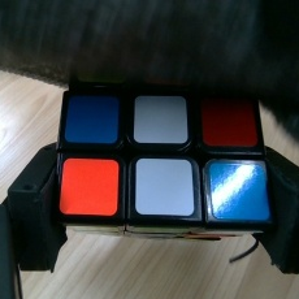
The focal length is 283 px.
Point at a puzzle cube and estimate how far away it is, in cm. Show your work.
Position in the image: (160, 159)
Edges: (59, 159), (265, 166)
Span in pixels = sqrt((265 - 59)**2 + (166 - 159)**2) = 206 px
Actual span ~ 6.0 cm
Depth = focal length * actual span / span in pixels = 283 * 6.0 / 206 = 8.2 cm
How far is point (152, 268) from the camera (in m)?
0.15
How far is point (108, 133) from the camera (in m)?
0.09
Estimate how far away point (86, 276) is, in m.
0.16
